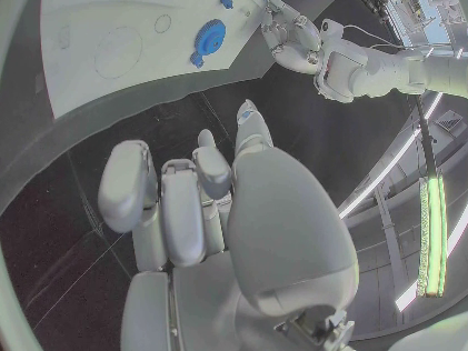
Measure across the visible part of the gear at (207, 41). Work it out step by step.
Real size: about 5.4 cm
Opposite edges: (202, 53), (218, 20)
Size in pixels = sqrt((218 - 202)^2 + (53 - 20)^2) = 37 px
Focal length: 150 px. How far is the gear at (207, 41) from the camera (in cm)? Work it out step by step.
Distance = focal length * real size / size in pixels = 150 * 5.4 / 37 = 21.9 cm
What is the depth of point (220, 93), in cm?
101.0
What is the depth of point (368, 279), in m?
1.70
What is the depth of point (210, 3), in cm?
17.2
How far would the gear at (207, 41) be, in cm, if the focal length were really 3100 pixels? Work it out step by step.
Distance = focal length * real size / size in pixels = 3100 * 5.4 / 37 = 452.4 cm
